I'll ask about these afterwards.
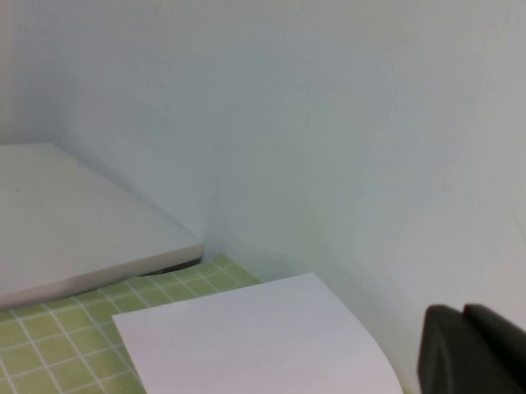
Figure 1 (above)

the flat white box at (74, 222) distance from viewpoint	868mm
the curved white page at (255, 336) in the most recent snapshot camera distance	561mm
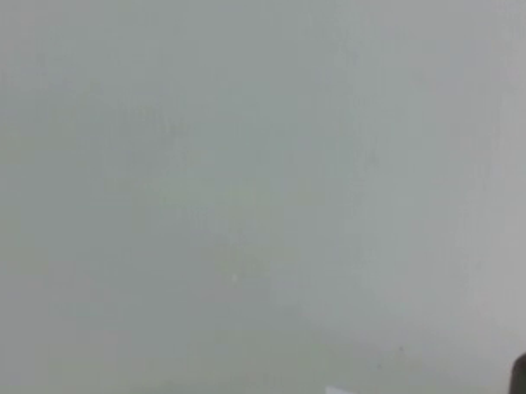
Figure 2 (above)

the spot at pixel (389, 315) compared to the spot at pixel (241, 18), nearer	The spot at pixel (241, 18)
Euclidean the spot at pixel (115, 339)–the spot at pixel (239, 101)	155mm
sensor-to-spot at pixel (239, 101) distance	517mm
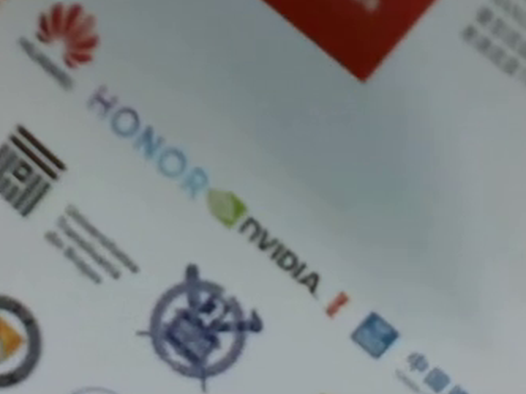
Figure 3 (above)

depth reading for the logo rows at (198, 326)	169mm
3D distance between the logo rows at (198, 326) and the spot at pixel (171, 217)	20mm
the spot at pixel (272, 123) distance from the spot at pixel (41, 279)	52mm
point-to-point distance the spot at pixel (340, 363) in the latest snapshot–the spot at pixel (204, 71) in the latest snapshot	57mm
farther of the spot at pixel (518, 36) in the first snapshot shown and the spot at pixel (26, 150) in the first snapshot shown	The spot at pixel (26, 150) in the first snapshot shown
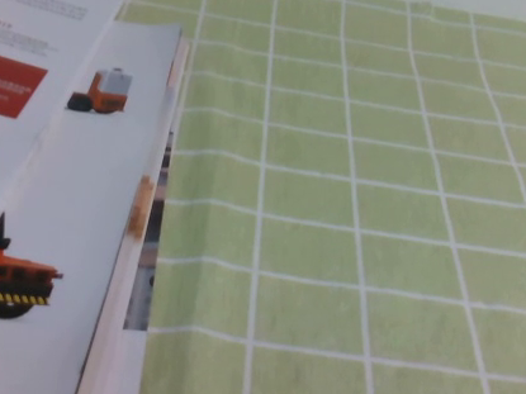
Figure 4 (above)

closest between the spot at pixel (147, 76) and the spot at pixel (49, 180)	The spot at pixel (49, 180)
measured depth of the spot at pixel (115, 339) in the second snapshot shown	573mm
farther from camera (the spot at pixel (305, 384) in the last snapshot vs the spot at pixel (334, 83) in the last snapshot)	The spot at pixel (334, 83) in the last snapshot
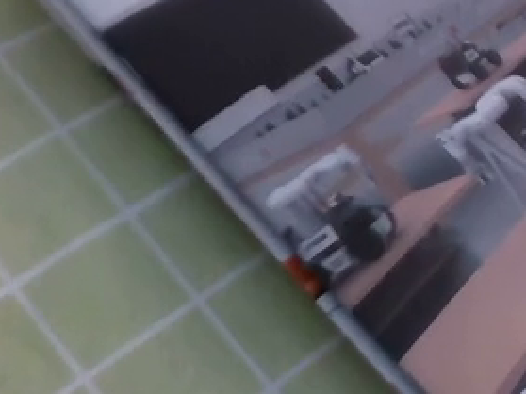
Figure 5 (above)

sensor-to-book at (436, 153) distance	424mm
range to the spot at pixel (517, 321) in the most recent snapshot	388mm
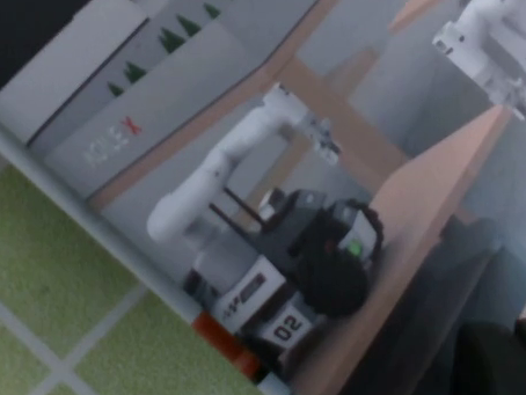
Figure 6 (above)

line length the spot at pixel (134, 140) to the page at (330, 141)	40mm
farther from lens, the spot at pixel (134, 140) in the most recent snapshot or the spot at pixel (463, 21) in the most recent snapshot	The spot at pixel (463, 21) in the most recent snapshot
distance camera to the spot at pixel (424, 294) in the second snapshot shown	599mm
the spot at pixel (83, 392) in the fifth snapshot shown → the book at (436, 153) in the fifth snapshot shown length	156mm
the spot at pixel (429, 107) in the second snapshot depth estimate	543mm
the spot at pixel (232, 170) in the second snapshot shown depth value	536mm
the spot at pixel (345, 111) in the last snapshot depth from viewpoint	148mm
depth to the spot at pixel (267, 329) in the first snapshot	575mm
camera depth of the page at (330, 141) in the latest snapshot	145mm
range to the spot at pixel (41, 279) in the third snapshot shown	177mm
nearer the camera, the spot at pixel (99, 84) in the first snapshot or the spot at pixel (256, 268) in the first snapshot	The spot at pixel (256, 268) in the first snapshot
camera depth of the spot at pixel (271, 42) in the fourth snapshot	505mm
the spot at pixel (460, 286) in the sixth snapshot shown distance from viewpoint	140mm
